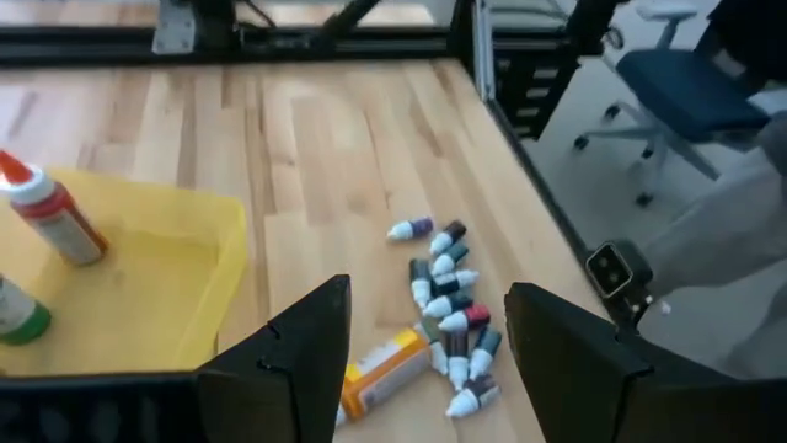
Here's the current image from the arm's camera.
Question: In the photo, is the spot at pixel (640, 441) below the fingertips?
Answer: yes

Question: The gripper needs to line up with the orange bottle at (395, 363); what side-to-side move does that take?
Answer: 1.2 centimeters to the left

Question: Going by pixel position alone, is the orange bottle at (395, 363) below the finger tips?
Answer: yes

